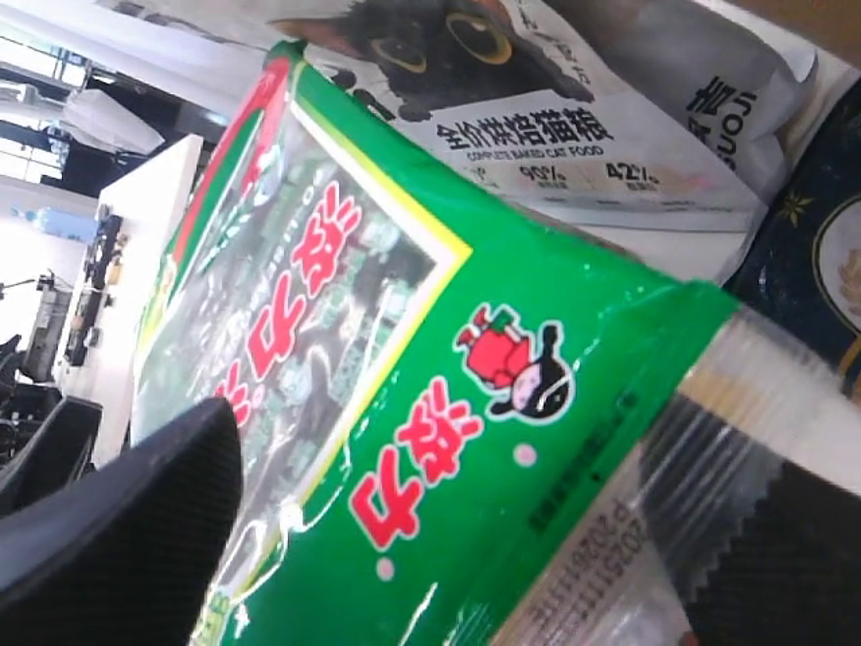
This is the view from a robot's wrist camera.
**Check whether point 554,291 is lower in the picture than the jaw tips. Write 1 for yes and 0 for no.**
0

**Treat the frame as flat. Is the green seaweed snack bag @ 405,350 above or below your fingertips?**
above

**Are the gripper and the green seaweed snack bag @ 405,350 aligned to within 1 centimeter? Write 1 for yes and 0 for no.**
0

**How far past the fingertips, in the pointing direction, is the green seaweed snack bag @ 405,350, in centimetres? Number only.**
1.3

